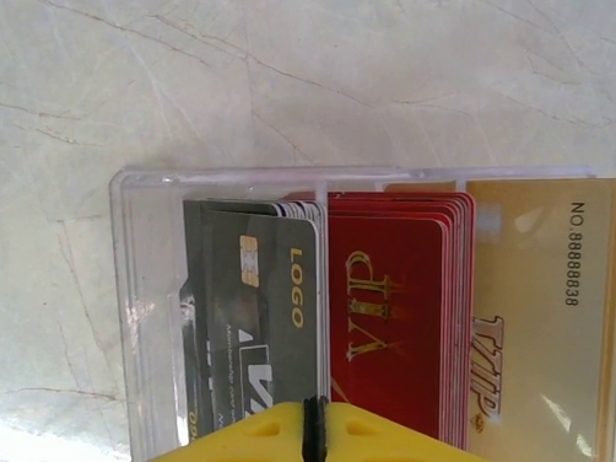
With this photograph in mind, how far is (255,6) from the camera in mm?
154

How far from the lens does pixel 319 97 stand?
6.39 inches

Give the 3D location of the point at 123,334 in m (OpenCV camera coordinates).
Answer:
(-0.059, 0.033, 0.152)

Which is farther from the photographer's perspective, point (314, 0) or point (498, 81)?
point (498, 81)

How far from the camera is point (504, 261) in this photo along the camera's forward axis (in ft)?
0.403

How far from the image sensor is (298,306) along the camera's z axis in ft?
0.317

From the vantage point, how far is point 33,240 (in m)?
0.142

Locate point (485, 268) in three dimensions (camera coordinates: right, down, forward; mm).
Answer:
(46, 10, 125)

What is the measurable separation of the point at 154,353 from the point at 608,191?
13.6 cm

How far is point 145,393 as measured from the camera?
15.5 cm

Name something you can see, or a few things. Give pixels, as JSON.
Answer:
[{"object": "clear plastic tray", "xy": [146, 307]}]

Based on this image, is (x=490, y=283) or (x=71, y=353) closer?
(x=490, y=283)

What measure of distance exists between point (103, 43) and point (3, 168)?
4.7cm

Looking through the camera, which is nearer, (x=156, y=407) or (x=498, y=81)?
(x=156, y=407)

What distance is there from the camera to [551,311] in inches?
4.65

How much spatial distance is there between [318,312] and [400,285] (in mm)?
29

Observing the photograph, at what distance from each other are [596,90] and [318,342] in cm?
17.0

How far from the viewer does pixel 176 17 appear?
0.484ft
